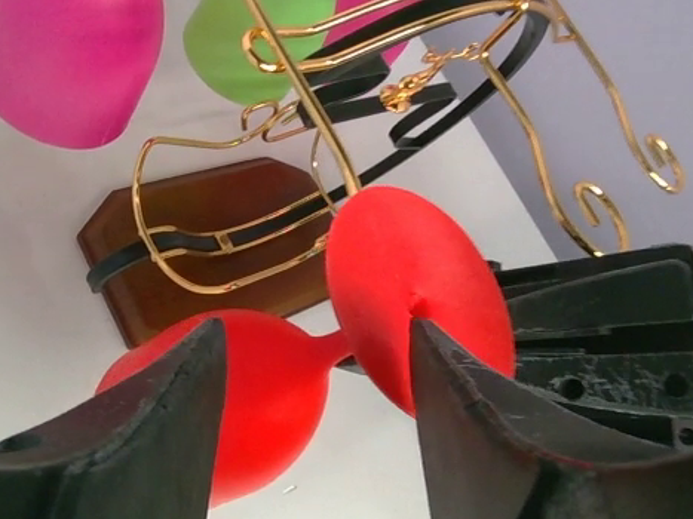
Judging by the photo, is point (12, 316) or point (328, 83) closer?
point (328, 83)

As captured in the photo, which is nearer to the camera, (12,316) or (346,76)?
(346,76)

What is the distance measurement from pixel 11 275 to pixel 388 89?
26.6 centimetres

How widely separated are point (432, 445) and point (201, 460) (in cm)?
4.5

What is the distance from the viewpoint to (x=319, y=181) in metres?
0.53

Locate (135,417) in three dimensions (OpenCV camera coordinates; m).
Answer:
(-0.031, 0.023, 0.084)

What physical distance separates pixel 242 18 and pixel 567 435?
32.6cm

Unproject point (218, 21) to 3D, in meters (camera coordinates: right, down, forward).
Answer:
(-0.079, -0.147, 0.352)

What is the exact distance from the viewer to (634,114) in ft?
2.12

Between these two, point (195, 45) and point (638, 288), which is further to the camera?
point (195, 45)

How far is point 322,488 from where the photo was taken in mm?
426

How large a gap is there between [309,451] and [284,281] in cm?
13.3

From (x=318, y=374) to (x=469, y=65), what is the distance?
2.077 ft

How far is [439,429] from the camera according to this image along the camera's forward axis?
0.346 feet

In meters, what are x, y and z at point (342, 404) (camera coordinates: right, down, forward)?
(-0.004, 0.116, 0.465)

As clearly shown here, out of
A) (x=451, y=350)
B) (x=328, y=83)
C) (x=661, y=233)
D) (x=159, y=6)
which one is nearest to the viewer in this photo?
(x=451, y=350)

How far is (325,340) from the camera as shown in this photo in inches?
8.53

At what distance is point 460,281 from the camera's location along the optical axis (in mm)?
181

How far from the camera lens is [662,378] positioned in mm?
194

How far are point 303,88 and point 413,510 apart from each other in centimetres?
38.3

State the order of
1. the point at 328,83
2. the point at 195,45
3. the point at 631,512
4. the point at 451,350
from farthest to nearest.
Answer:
the point at 195,45 > the point at 328,83 > the point at 451,350 > the point at 631,512

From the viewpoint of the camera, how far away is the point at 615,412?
197 millimetres

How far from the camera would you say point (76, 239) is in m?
0.40
